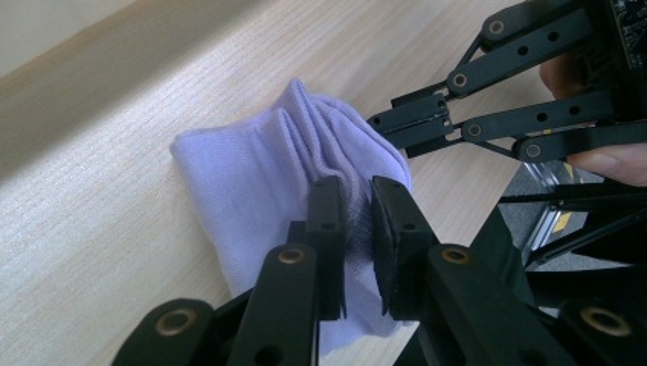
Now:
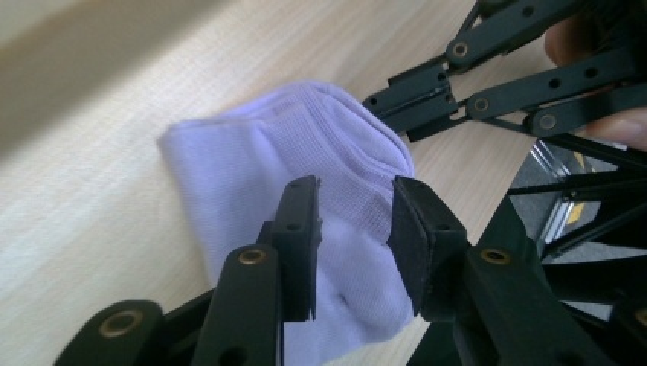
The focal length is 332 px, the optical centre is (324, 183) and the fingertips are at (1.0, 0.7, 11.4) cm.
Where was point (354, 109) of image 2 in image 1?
[358, 123]
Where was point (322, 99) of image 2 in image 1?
[329, 113]
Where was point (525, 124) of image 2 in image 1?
[513, 150]
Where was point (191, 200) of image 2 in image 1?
[199, 201]
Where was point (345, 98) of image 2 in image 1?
[350, 113]
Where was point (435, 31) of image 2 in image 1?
[438, 49]
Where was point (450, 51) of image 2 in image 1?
[451, 80]
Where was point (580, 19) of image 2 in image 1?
[571, 57]
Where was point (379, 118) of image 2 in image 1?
[380, 133]
